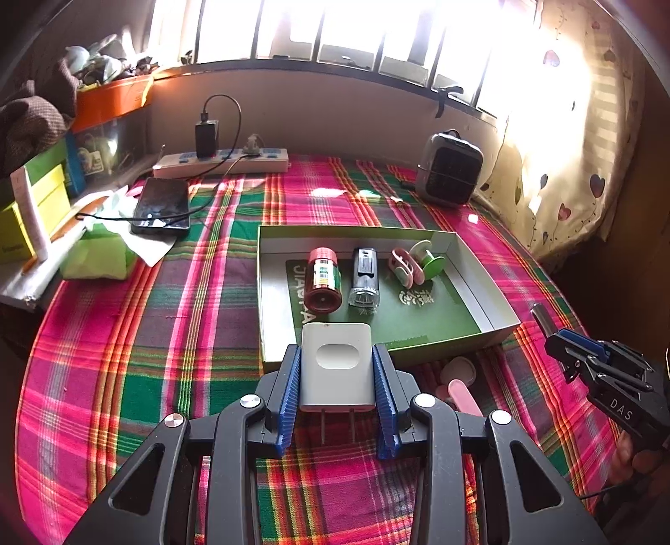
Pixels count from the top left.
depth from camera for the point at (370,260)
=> ~24.7cm
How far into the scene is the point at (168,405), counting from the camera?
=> ~14.0cm
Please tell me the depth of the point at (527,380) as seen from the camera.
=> ~20.0cm
